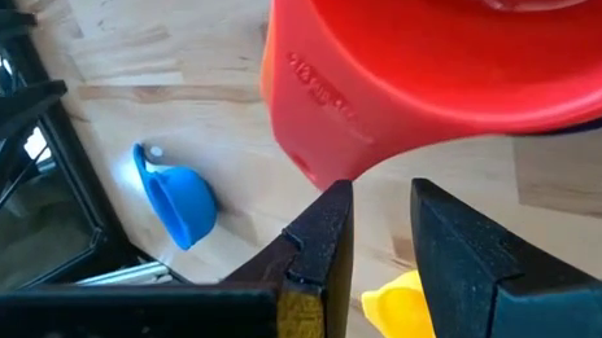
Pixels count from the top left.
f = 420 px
Which direction, right or left, gets the red cup at pixel <489, 11> over to the yellow cup at pixel <395, 306>?
a: left
b: right

a

Does sliding the yellow cup at pixel <395, 306> across to the red cup at pixel <489, 11> bring it closer to the camera or take it farther from the camera?
a: closer
b: farther

a

Compared to the red cup at pixel <489, 11>, is the yellow cup at pixel <395, 306> down or up on screen?
a: down
b: up

a

